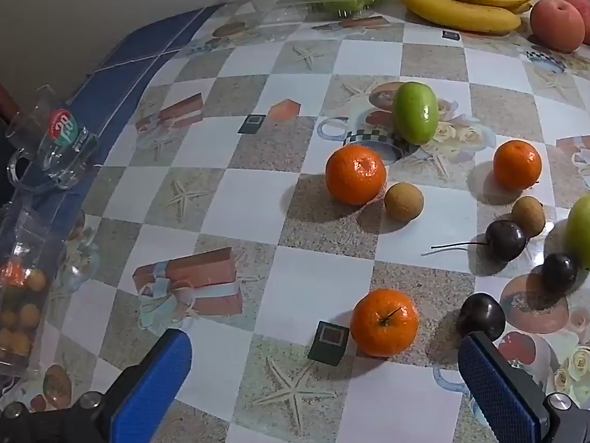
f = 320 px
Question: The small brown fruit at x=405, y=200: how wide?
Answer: Approximately 25 mm

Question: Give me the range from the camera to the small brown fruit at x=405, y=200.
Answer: Approximately 196 mm

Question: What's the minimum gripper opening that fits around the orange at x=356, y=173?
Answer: Approximately 39 mm

